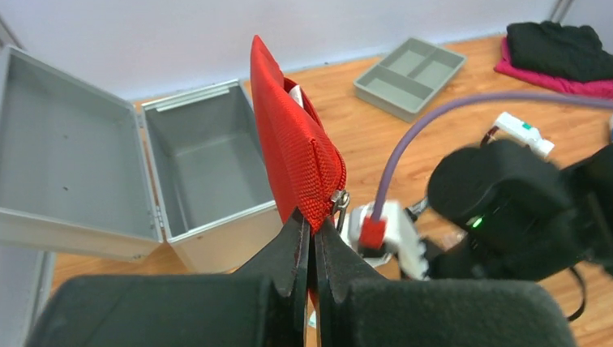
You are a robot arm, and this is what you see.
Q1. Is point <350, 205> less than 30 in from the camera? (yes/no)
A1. Yes.

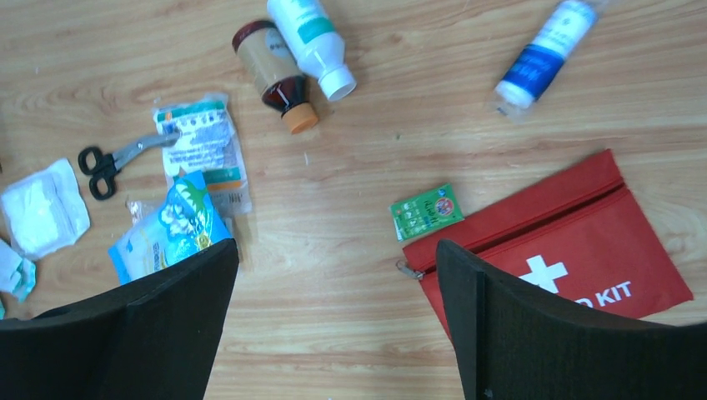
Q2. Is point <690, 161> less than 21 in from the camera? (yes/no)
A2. Yes.

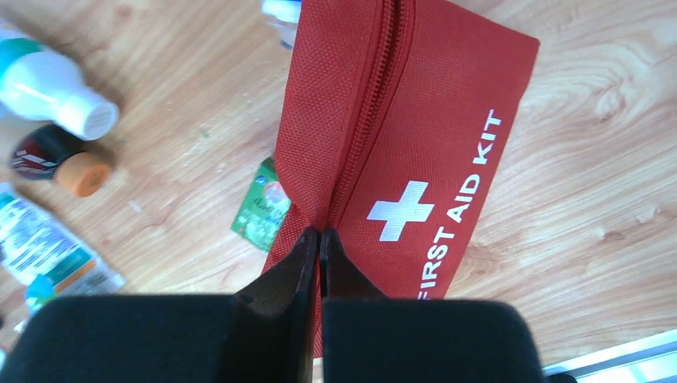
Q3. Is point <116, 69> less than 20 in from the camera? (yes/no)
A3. Yes.

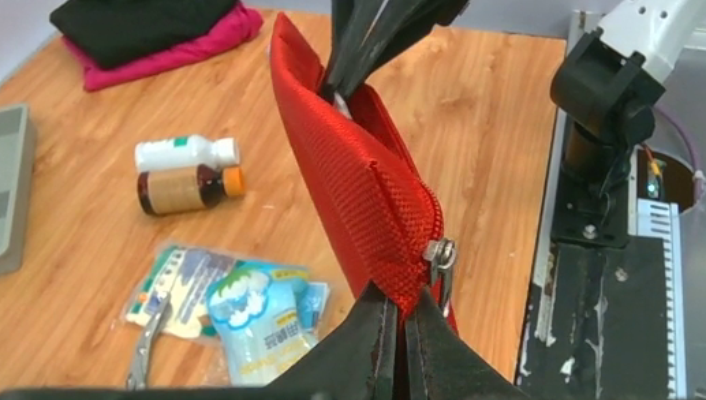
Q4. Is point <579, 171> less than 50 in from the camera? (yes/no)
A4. Yes.

